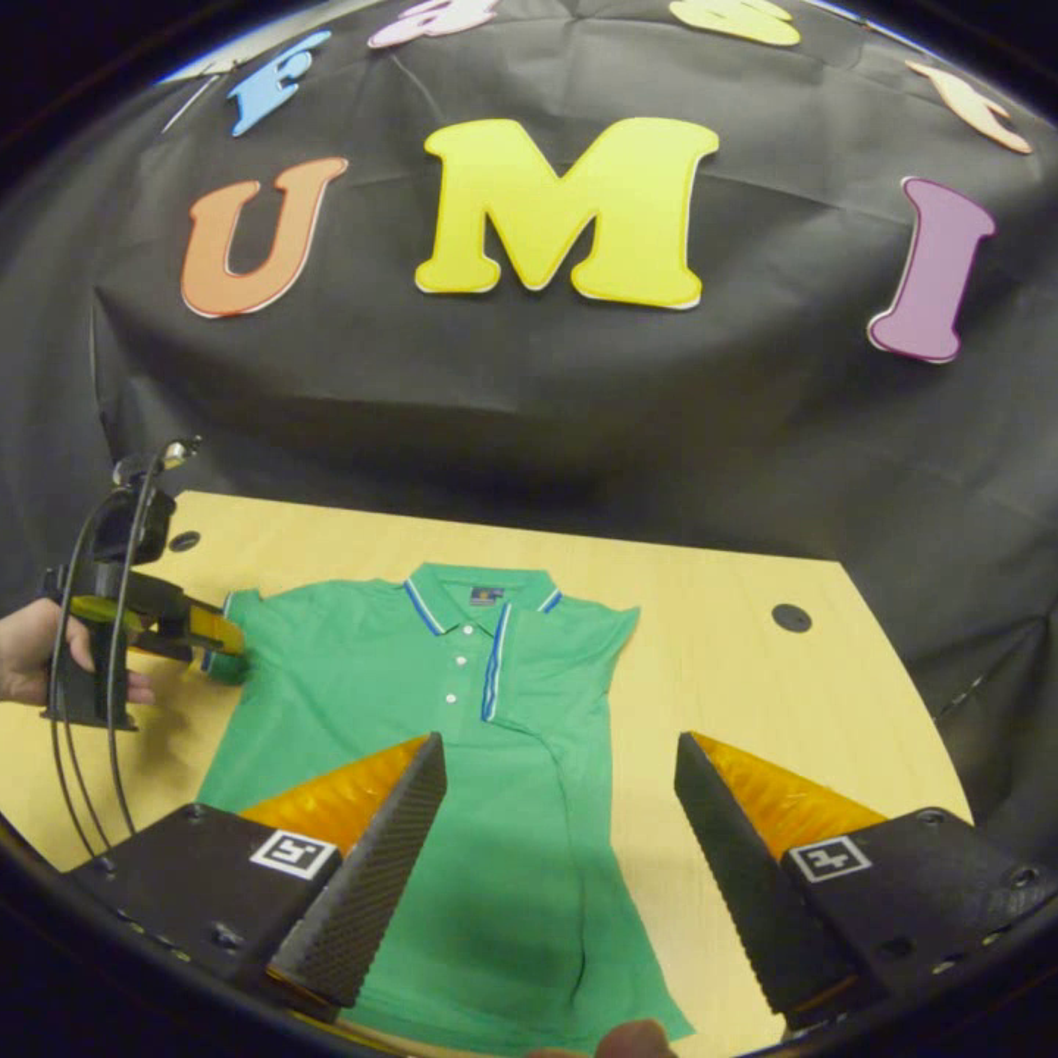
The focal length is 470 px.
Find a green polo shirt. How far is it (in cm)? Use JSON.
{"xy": [463, 651], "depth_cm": 44.4}
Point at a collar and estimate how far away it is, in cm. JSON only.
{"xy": [528, 585], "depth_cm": 54.1}
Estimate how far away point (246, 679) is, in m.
0.359
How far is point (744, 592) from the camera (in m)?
0.581
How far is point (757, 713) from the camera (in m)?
0.407
